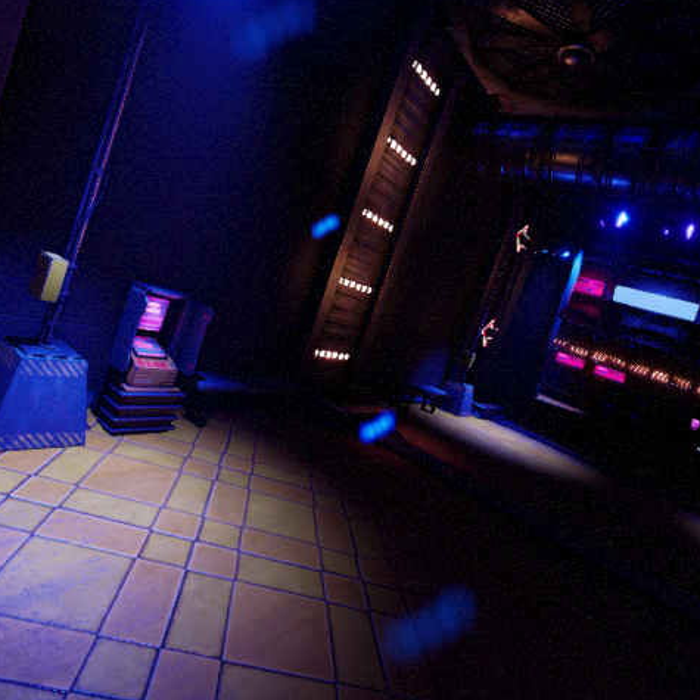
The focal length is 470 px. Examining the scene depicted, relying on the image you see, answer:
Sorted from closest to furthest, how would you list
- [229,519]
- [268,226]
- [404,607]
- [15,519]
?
[15,519] < [404,607] < [229,519] < [268,226]

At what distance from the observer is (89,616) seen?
11.7 ft

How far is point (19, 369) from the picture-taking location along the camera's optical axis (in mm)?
5098

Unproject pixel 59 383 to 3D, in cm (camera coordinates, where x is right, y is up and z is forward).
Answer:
(-334, -37, 546)

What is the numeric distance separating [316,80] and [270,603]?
8319 mm

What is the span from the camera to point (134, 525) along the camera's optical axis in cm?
473

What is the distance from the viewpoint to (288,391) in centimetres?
884

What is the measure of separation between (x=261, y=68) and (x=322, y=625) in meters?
7.85

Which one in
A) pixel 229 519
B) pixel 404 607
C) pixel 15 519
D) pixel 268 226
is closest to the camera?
pixel 15 519

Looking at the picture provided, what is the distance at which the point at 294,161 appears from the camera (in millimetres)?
8701

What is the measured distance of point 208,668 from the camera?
11.6ft

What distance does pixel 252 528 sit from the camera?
5390mm

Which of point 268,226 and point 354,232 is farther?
point 354,232

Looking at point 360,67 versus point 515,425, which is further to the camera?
point 515,425

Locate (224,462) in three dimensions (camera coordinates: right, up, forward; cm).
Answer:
(-175, -153, 672)

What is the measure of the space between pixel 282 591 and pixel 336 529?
1.51 metres

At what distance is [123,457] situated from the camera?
19.3ft

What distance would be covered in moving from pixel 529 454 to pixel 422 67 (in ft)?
35.1

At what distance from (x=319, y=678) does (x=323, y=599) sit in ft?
2.96

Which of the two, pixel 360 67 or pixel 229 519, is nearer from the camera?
pixel 229 519

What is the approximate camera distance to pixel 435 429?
12.9 meters

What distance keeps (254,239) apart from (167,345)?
8.95 ft

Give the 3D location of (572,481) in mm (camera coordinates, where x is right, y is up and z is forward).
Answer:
(5747, -3331, 12536)
